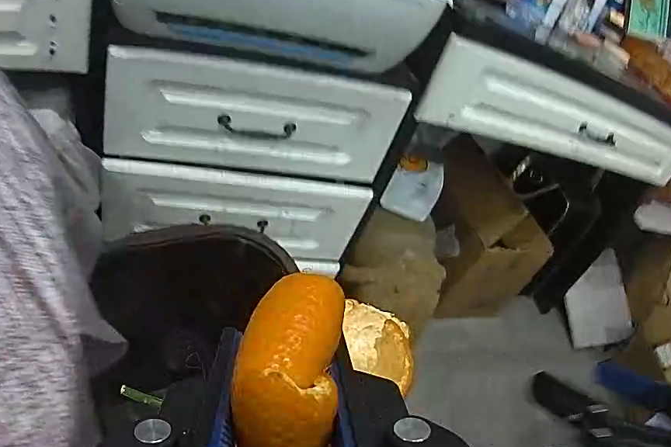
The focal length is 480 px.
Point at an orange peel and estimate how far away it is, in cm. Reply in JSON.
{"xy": [285, 384], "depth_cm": 8.9}
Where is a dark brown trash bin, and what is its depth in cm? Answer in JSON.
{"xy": [159, 258], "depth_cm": 45.1}
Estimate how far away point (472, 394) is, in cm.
104.2
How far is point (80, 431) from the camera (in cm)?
15.0
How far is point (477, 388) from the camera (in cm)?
105.6
